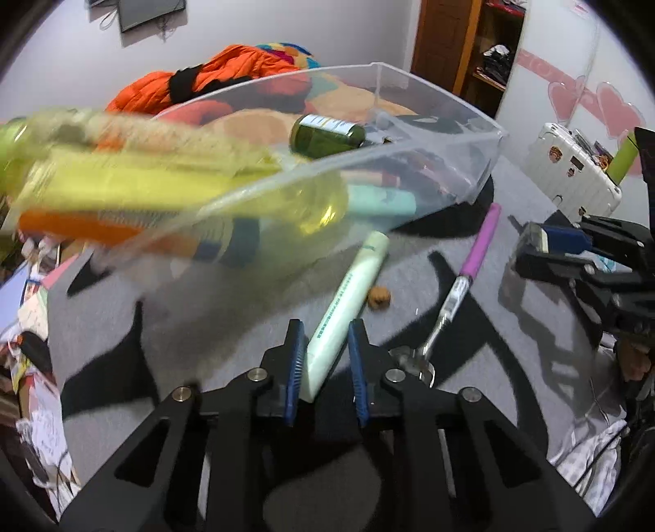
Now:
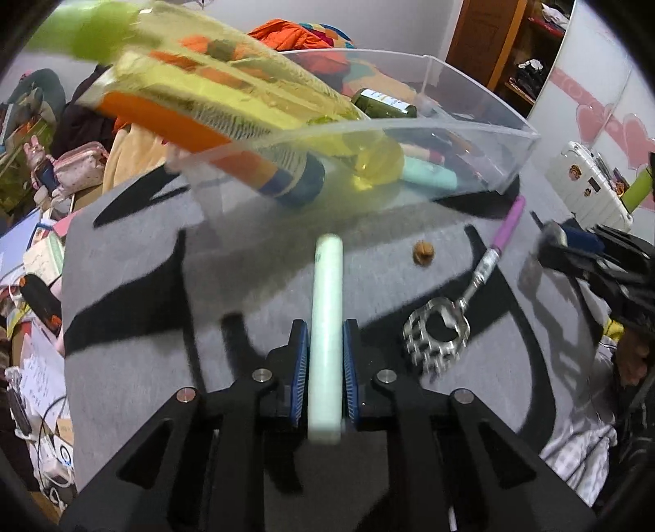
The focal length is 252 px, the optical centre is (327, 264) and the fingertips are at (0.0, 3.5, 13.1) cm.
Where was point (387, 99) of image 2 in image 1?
[329, 123]
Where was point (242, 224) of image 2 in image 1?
[188, 292]
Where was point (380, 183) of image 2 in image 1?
[324, 226]
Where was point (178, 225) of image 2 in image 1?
[136, 294]
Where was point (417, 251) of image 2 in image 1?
[370, 297]
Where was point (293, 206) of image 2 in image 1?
[235, 265]
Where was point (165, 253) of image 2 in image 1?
[127, 324]
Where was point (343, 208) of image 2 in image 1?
[286, 262]
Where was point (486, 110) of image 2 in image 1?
[450, 111]
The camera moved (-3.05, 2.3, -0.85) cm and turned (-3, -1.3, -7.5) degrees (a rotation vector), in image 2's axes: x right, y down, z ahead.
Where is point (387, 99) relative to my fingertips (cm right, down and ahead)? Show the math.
Match in image 1: (329, 123)
Lens distortion: too large to triangulate
Estimated depth ~ 17.6 cm
Right of the camera ~ 5.1 cm
Down from the camera ~ -14.0 cm
Offset = (right, down, depth) - fingertips = (5.1, -14.0, 17.6) - (0.0, 3.5, 13.1) = (5.1, -17.5, 4.5) cm
Is that point where the fingertips would close? no
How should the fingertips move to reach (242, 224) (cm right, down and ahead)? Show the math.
Match in image 1: (188, 292)
Lens distortion: too large to triangulate
Estimated depth ~ 13.2 cm
Right of the camera ~ -4.7 cm
Down from the camera ~ -2.2 cm
Offset = (right, down, depth) - fingertips = (-4.7, -2.2, 13.2) - (0.0, 3.5, 13.1) = (-4.7, -5.7, 0.1) cm
Is that point where the fingertips would close? no
